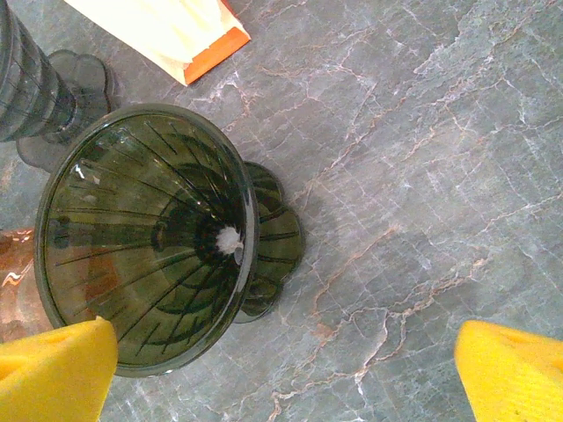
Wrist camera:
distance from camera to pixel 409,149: 7.2 inches.
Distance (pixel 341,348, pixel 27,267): 9.5 inches.
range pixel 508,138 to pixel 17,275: 13.4 inches.
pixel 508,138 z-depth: 6.7 inches.
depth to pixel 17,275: 10.2 inches.
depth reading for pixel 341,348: 7.2 inches.
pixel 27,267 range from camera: 10.2 inches.
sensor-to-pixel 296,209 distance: 7.9 inches.
